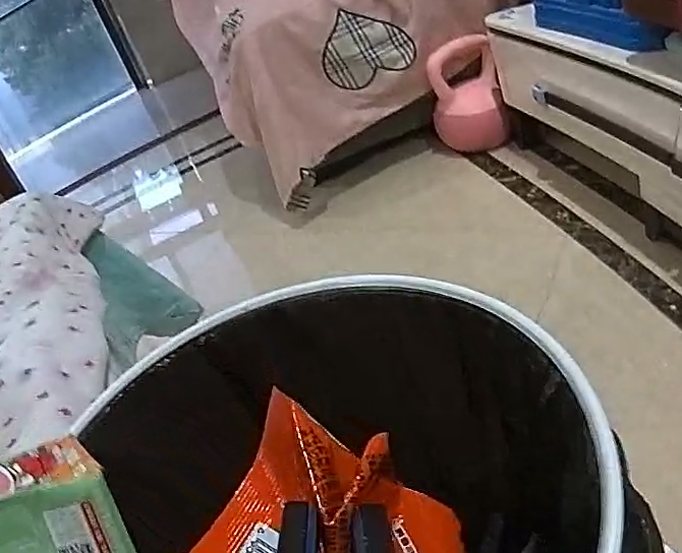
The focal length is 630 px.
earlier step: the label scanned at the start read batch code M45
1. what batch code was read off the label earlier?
M45
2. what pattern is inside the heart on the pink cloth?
plaid
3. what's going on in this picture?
a gripper is holding a shiny orange packet over a round black container with a white rim, in a room with a glossy tiled floor.
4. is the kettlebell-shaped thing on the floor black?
no, it's pink
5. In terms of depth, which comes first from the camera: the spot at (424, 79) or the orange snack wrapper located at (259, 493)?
The orange snack wrapper located at (259, 493).
